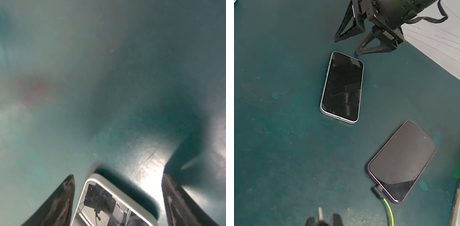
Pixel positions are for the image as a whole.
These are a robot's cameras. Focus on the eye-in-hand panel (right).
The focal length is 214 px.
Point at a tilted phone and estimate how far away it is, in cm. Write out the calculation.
Position in the image: (342, 87)
Opposite edges: (324, 83), (361, 91)
Span in the image = √((361 − 324)² + (91 − 83)²) = 38 px
Actual span ≈ 7.4 cm
Depth = focal length × actual span / span in the image = 214 × 7.4 / 38 = 41.7 cm
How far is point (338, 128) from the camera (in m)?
0.360
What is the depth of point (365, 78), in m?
0.445
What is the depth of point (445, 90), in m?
0.510
